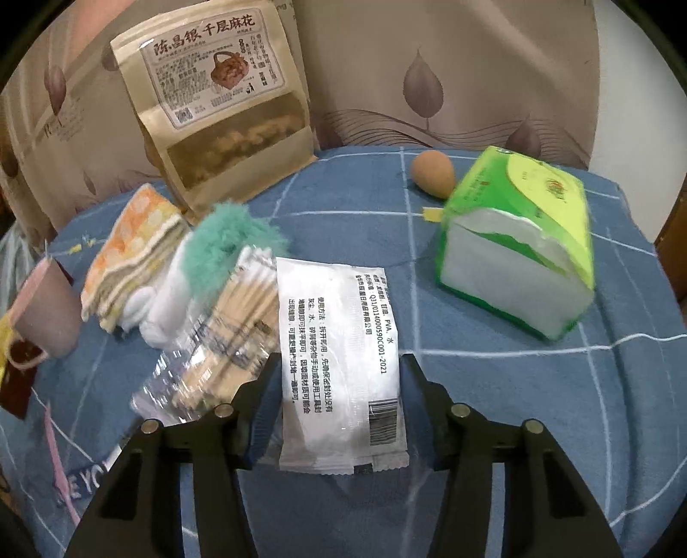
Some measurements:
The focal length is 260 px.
Please provide the camera-relative position of the white printed packet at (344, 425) as an (x, y, z) triple in cm, using the convention x right, y up, z backward.
Answer:
0.1, -5.3, -9.5
